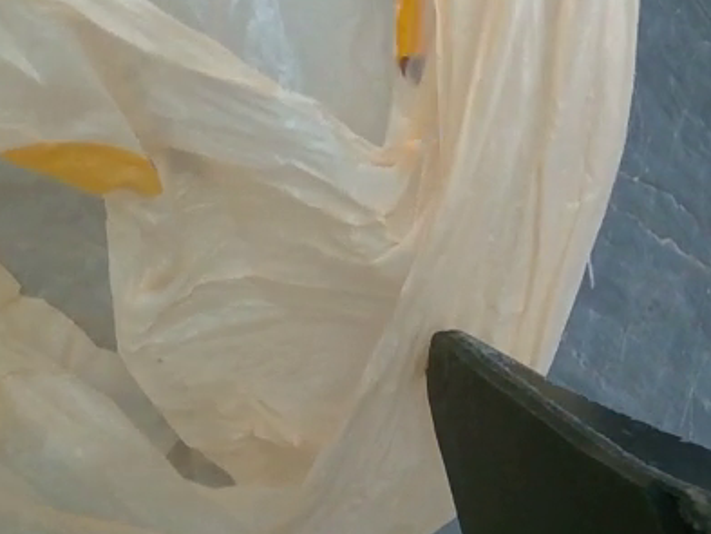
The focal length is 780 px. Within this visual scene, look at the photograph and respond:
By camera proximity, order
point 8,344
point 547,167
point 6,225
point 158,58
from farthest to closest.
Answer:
point 6,225
point 8,344
point 547,167
point 158,58

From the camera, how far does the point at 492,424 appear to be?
12.2 centimetres

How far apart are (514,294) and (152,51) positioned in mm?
78

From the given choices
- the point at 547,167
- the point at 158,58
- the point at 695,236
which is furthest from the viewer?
the point at 695,236

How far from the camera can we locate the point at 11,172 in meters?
0.224

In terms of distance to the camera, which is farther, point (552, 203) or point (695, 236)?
point (695, 236)

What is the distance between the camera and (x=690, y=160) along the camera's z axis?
41.6 centimetres

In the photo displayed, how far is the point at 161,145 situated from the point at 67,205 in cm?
11.5

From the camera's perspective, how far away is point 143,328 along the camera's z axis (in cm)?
15.8

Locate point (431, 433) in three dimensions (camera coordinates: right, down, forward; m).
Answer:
(0.014, 0.033, 0.159)

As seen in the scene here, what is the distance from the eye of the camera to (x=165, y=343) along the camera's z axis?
0.520 ft

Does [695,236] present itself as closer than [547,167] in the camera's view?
No

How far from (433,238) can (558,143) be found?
27mm

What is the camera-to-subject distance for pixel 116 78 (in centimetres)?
12.3

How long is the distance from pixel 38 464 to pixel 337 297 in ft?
0.234

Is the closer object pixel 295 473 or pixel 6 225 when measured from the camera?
pixel 295 473

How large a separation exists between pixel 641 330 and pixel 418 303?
0.260 metres

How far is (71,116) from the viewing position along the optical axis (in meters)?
0.126

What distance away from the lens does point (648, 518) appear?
3.23 inches

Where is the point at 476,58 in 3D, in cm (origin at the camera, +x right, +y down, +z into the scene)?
(2.0, -3.5, 13.8)

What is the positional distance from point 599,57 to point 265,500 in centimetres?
10.4

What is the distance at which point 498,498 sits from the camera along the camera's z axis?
0.120 m

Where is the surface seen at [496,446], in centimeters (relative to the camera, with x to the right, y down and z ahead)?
(2.0, 2.6, 12.1)
